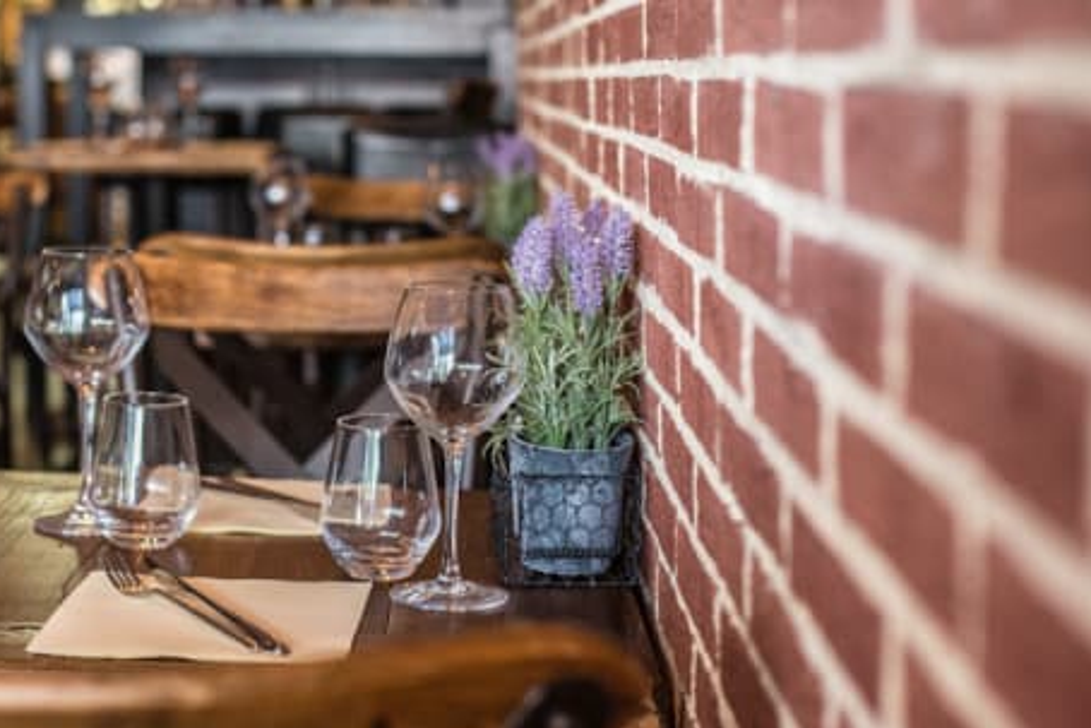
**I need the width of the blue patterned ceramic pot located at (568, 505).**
0.08 m, roughly.

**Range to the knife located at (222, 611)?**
It's roughly 1.66 m from the lens.

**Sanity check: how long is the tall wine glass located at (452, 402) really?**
It measures roughly 0.21 m.

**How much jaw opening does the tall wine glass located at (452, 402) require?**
Around 0.07 m, I'd say.

